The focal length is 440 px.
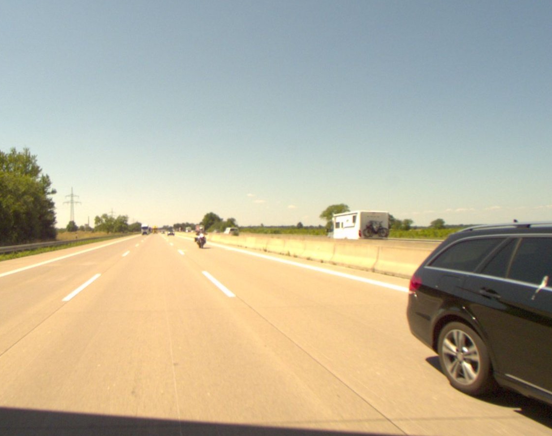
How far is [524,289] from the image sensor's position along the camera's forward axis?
17.1 feet

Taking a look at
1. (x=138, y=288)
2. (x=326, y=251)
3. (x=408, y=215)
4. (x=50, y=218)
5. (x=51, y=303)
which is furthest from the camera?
(x=50, y=218)

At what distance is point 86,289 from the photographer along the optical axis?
37.9 ft

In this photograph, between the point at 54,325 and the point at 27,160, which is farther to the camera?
the point at 27,160

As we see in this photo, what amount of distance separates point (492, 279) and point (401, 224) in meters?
29.3

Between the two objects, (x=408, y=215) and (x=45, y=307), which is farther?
(x=408, y=215)

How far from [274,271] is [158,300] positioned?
23.5ft

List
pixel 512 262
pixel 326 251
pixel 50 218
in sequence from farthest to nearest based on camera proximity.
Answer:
pixel 50 218 > pixel 326 251 > pixel 512 262

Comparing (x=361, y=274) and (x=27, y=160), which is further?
(x=27, y=160)

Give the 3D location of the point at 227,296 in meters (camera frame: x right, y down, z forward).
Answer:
(-1.25, 1.88, 10.72)

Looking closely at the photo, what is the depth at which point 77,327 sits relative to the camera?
699cm

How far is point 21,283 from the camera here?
1267 centimetres

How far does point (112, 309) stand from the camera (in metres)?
8.72

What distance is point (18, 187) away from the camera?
36.1 meters

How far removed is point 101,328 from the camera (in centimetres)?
695

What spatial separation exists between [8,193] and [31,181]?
667cm

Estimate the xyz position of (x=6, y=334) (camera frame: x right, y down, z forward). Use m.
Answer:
(-4.35, 1.89, 6.30)

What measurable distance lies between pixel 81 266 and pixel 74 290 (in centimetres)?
803

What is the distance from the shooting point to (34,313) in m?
8.08

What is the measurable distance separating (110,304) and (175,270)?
770 centimetres

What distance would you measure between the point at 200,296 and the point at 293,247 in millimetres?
13823

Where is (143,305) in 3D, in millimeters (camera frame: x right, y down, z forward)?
(-2925, 1917, 9363)

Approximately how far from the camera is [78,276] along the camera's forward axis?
1493 cm
